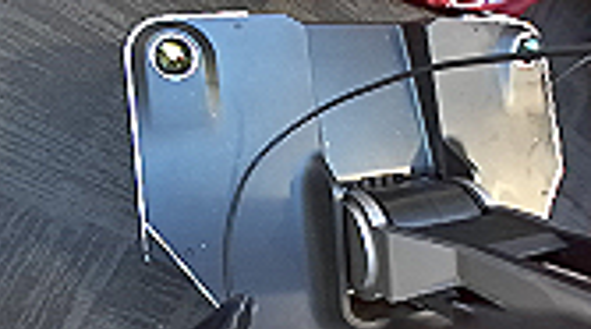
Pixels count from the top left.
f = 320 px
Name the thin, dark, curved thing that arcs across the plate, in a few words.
A thin black cable

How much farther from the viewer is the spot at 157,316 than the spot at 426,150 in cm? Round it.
20 centimeters

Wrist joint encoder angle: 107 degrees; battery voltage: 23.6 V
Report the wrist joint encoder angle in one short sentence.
The wrist joint encoder angle is 107 degrees.

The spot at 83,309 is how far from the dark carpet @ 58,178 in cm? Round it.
28 centimeters

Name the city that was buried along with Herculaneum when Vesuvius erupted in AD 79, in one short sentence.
The city was Pompeii.

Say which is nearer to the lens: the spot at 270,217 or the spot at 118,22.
the spot at 270,217

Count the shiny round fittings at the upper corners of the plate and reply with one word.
Two

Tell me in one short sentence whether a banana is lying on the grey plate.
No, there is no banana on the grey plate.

